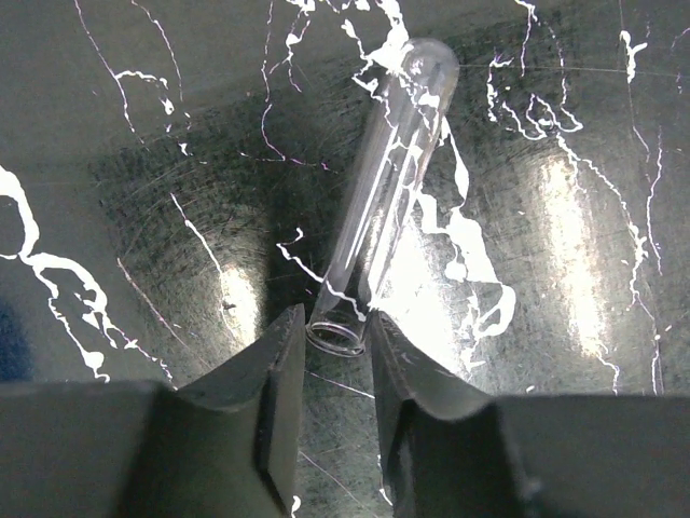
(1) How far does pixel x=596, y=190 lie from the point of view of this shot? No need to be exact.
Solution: 15 cm from the camera.
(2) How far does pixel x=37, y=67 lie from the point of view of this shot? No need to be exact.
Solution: 13 cm from the camera.
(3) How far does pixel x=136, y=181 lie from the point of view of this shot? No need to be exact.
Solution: 14 cm from the camera.
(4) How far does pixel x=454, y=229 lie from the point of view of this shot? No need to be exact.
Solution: 15 cm from the camera.
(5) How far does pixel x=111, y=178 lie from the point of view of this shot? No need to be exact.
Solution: 14 cm from the camera.
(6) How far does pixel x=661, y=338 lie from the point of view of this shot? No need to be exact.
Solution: 17 cm from the camera.
